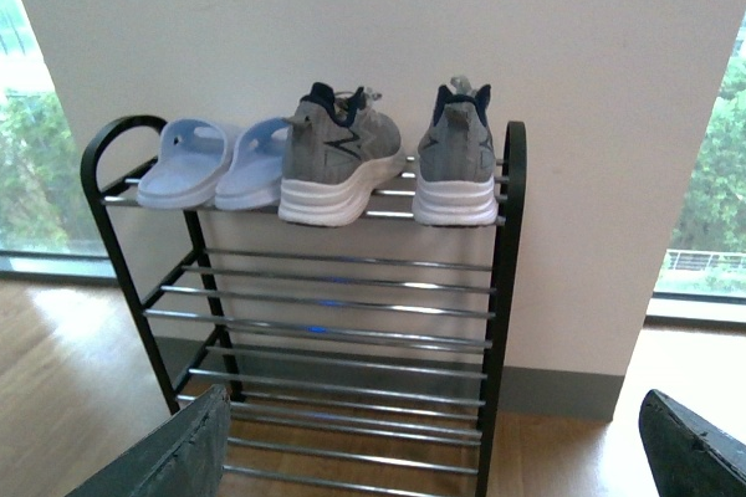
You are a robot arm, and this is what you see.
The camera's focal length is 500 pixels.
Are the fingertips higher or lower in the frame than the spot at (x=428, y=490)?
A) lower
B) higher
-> B
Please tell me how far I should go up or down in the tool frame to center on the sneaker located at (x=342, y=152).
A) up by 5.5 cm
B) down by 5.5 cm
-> B
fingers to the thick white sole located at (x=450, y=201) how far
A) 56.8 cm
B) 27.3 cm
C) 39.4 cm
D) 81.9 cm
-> C
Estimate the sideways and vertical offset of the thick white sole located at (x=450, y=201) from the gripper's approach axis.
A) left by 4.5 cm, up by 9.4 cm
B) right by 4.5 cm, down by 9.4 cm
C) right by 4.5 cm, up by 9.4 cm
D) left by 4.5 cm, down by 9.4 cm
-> B
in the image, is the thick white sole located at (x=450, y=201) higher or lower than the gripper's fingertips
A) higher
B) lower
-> A
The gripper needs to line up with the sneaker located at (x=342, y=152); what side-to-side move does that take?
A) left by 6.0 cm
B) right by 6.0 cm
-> A
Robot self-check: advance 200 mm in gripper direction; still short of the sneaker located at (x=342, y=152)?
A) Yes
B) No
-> A
